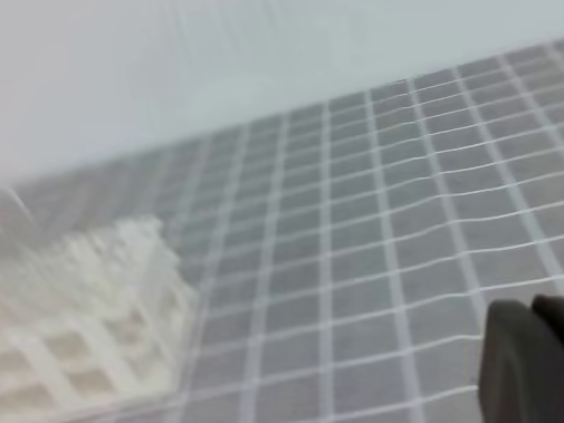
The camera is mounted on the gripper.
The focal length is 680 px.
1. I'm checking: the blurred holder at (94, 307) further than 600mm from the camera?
Nope
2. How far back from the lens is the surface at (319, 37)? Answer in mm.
745
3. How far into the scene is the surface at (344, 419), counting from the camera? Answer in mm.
357
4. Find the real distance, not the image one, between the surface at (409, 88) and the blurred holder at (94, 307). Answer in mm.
430
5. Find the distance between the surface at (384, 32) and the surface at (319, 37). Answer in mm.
70
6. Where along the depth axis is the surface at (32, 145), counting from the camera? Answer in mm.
833
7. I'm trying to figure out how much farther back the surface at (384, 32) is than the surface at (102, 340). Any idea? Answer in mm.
336
